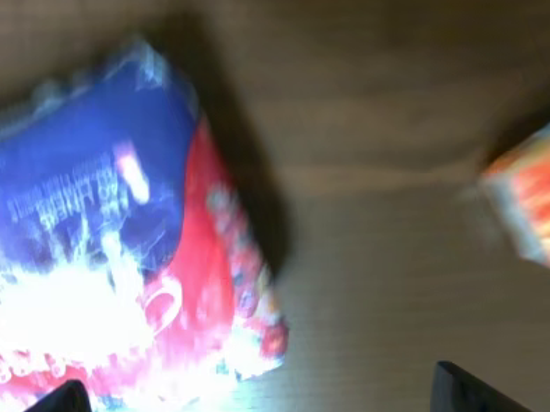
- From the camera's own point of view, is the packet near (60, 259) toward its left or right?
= left
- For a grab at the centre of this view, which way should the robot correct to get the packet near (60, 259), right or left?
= left
